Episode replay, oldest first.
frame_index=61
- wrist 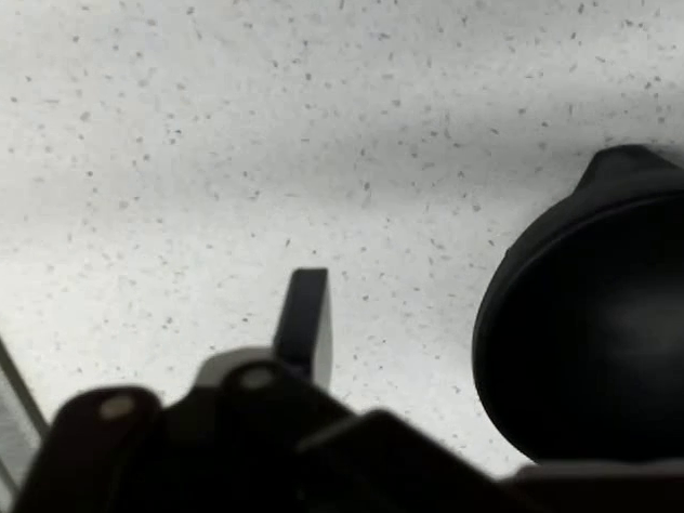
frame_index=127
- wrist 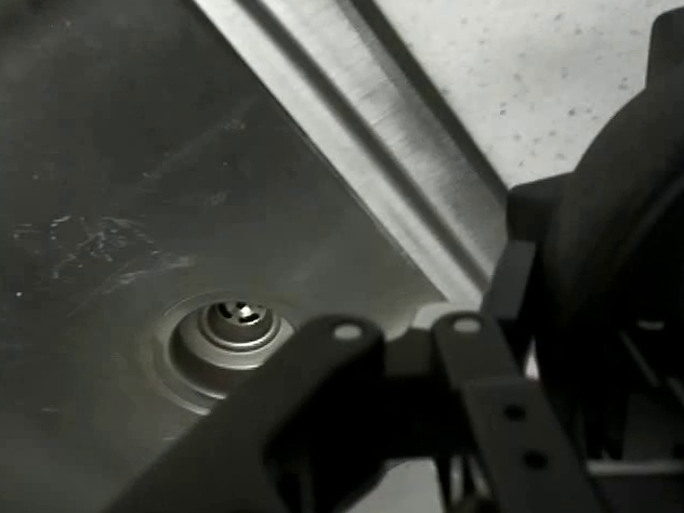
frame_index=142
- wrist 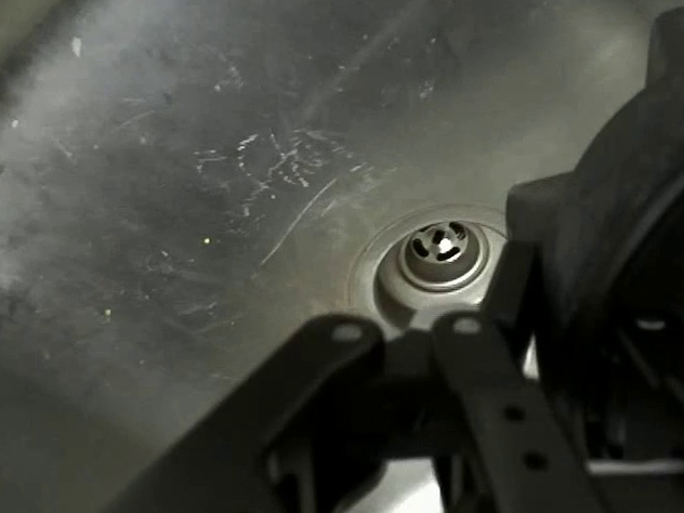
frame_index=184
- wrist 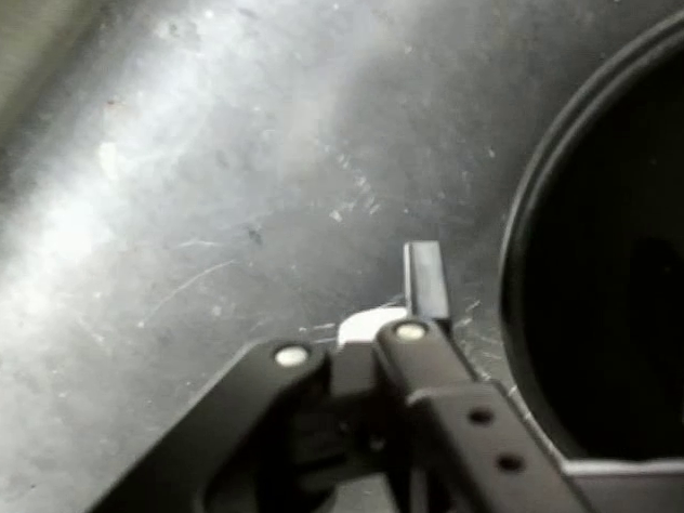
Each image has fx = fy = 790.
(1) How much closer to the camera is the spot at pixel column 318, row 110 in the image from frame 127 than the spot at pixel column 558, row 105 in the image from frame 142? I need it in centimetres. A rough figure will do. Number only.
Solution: 9
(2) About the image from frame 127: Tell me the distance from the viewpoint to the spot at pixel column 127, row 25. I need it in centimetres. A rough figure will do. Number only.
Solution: 40
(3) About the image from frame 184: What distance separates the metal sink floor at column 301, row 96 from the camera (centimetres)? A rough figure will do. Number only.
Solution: 20
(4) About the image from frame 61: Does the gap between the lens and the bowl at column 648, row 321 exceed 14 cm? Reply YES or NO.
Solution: YES
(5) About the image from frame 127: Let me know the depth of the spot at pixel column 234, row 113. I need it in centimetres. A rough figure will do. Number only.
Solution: 43
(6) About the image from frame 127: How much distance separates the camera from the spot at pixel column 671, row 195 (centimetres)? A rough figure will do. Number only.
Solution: 12
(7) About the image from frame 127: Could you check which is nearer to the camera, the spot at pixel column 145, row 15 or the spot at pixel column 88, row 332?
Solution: spot at pixel column 145, row 15
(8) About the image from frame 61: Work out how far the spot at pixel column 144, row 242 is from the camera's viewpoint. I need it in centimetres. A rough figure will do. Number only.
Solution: 31
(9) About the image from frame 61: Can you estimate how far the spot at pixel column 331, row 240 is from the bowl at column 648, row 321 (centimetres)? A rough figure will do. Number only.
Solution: 12
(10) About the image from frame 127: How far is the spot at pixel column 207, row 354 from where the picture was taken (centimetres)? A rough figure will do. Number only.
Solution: 57
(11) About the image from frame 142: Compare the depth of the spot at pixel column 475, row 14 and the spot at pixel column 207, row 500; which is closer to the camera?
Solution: spot at pixel column 207, row 500
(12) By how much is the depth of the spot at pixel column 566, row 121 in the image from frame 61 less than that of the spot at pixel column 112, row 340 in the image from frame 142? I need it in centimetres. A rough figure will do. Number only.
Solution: 18
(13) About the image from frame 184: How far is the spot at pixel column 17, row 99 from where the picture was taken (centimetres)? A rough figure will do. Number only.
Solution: 20
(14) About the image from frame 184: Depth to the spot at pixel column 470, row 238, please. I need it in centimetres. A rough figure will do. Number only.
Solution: 22
